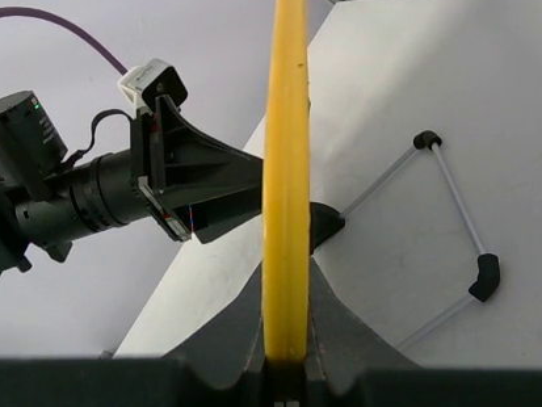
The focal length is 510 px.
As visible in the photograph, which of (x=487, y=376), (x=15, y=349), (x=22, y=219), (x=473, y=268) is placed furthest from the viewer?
(x=15, y=349)

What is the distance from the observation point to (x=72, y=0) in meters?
0.713

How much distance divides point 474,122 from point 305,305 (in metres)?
0.305

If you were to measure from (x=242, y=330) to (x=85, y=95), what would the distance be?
0.739 m

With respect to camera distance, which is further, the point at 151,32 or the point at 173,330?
the point at 151,32

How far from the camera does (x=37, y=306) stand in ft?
2.794

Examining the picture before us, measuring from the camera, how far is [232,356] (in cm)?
7.9

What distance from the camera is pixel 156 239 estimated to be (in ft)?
2.827

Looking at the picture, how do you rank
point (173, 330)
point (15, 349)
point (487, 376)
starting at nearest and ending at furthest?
point (487, 376)
point (173, 330)
point (15, 349)

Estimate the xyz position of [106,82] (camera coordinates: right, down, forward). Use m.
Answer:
(-0.239, -0.177, 0.758)

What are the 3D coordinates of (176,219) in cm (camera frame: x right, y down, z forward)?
(-7.0, 1.2, 38.5)

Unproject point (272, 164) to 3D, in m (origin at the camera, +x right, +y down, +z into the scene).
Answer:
(0.000, -0.006, 0.087)

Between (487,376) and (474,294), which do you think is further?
(474,294)

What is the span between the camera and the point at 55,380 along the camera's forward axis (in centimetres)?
3.3

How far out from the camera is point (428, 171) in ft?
1.199

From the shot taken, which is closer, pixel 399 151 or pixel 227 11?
pixel 399 151

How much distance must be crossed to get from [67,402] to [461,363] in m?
0.264

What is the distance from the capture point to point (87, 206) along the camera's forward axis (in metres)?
0.395

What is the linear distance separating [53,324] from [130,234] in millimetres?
206

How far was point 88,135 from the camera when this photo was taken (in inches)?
30.52

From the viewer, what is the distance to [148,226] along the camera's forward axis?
2.800 ft

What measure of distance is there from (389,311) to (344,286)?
0.061 meters

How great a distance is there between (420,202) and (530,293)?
0.122m
